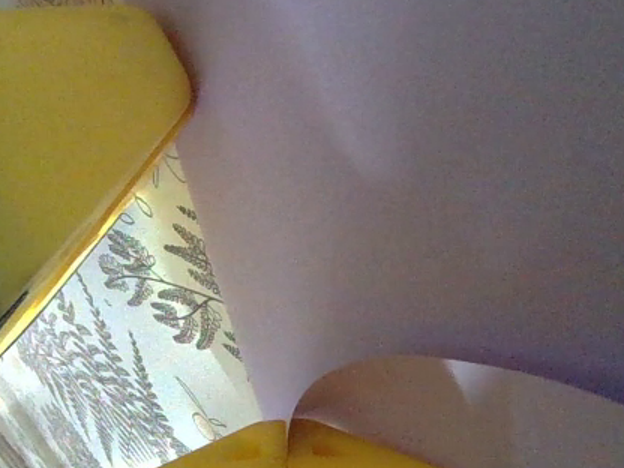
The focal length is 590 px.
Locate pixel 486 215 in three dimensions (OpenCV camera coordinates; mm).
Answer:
(17, -2, 59)

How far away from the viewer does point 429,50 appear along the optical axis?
0.056m

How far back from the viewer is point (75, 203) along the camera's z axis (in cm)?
6.6

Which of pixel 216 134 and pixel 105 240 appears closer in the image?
pixel 216 134

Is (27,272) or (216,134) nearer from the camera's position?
(27,272)

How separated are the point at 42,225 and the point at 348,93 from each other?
0.037 meters

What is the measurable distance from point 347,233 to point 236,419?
0.066 metres

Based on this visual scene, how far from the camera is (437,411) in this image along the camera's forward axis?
0.246 ft

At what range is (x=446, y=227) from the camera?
0.064m

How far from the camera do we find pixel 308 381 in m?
0.097

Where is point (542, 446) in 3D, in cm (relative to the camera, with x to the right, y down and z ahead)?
(2.5, 2.3, 6.5)

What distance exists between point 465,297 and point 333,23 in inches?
1.30

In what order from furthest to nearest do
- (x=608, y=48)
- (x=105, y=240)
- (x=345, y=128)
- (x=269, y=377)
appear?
(x=105, y=240), (x=269, y=377), (x=345, y=128), (x=608, y=48)

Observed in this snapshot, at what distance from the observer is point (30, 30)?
0.065 meters

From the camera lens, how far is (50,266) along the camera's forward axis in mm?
64

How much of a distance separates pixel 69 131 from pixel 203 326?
58 millimetres

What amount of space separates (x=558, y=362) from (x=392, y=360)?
0.88 inches

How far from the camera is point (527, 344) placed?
63 millimetres

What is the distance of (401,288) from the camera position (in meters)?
0.072

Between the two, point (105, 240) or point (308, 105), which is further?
point (105, 240)

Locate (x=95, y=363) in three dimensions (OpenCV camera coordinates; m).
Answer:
(-0.069, 0.041, 0.184)

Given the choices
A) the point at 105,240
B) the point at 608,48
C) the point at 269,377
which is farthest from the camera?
the point at 105,240

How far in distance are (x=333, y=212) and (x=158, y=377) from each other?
0.092 meters
